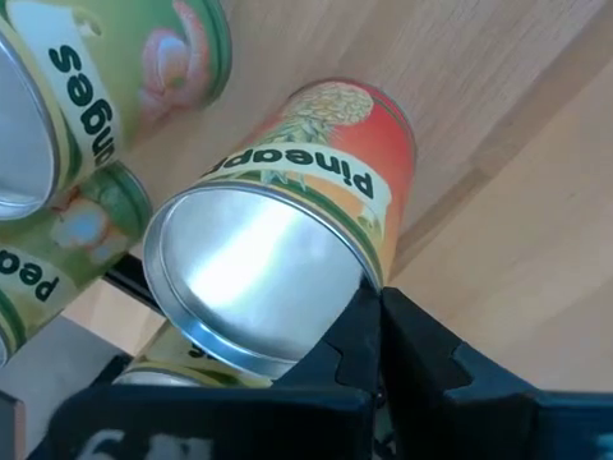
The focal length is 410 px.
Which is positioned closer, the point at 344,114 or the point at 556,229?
the point at 344,114

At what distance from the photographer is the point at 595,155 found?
0.649 ft

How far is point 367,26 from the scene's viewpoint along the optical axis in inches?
6.23

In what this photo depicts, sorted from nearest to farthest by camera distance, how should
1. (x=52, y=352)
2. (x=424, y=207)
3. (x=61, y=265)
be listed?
1. (x=61, y=265)
2. (x=424, y=207)
3. (x=52, y=352)

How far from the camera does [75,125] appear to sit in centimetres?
11.3

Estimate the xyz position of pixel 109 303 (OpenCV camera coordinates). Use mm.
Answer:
(-176, 66, 382)

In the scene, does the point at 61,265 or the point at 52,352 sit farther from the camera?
the point at 52,352

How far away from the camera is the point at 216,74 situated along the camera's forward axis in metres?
0.18

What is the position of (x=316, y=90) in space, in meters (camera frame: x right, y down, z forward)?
(0.004, -0.057, 0.168)

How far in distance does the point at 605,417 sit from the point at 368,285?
2.80 inches

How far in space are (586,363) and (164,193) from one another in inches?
11.74

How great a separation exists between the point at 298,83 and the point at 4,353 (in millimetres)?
168

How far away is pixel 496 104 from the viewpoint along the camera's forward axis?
0.524 feet

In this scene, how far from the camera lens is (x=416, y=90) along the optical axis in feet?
0.54

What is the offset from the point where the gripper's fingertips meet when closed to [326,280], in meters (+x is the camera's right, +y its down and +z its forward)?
(-0.013, -0.006, 0.008)

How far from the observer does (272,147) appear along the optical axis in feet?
0.39

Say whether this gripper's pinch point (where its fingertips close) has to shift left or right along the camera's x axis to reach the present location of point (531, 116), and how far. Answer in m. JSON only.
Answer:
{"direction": "right", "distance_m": 0.094}

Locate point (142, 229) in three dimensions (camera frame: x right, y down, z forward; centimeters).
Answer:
(-9.3, 0.0, 24.3)

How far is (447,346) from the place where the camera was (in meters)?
0.07

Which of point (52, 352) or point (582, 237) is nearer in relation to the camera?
point (582, 237)

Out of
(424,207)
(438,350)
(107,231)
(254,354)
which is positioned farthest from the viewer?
(424,207)

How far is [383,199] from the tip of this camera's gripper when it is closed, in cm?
3.3

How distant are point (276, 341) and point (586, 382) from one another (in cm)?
27.0

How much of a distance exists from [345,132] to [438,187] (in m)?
0.12

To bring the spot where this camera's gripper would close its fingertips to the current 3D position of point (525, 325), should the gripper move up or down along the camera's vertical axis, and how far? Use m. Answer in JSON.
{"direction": "down", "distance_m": 0.045}

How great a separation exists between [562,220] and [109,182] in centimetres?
25.0

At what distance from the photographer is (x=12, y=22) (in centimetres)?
10.0
